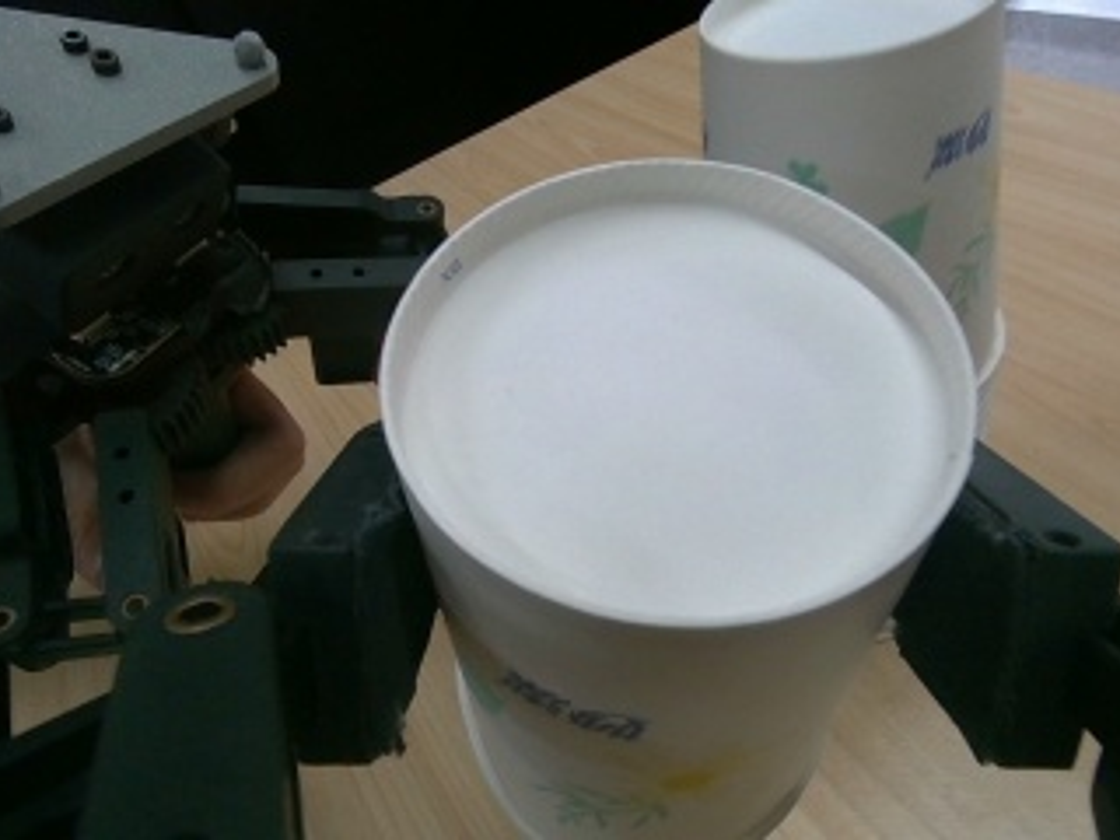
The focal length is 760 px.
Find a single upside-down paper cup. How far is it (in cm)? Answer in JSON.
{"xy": [670, 509], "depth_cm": 6.7}
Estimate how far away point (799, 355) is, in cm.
7.5
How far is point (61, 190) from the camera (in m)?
0.12
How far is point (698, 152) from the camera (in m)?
0.47
